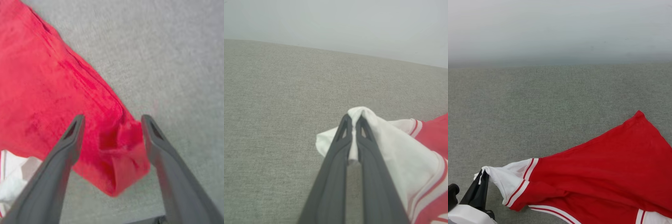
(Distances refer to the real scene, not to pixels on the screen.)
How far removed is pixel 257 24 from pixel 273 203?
579 mm

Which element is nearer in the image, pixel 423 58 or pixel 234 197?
pixel 234 197

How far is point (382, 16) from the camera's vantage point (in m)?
0.506

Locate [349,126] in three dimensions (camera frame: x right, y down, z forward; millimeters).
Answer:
(7, 8, 87)

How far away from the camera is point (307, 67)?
1.075 feet

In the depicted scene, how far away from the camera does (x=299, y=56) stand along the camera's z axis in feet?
1.209

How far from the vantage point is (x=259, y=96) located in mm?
249

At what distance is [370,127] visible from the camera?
0.088 m

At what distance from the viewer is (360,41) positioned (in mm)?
569

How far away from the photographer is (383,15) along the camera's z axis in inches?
19.81

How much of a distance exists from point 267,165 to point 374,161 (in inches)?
5.78

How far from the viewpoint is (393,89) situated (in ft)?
0.992

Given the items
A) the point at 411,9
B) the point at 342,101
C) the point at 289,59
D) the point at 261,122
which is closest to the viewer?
the point at 261,122

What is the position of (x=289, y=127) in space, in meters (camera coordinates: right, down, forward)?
(-0.060, 0.021, 0.213)

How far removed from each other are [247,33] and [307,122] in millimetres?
519

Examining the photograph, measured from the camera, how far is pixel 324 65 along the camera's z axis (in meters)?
0.345

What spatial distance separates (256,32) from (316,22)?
0.212 metres

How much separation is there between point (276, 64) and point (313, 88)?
108mm

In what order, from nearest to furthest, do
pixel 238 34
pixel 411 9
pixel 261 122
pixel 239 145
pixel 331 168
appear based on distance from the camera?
1. pixel 331 168
2. pixel 239 145
3. pixel 261 122
4. pixel 411 9
5. pixel 238 34

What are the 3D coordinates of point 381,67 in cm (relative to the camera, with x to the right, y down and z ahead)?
(11.4, -11.3, 37.5)

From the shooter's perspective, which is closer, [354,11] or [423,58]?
[354,11]

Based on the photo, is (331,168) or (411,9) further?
(411,9)

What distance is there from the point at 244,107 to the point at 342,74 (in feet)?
0.589
